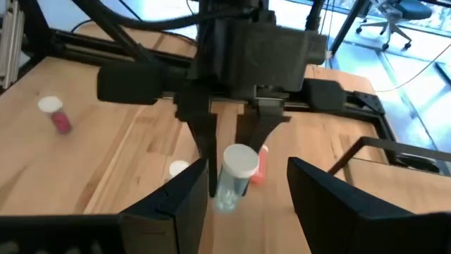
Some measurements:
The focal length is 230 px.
[request] Looking at the white cap at <240, 162>, how wide is it?
[reply] Roughly 2.4 centimetres
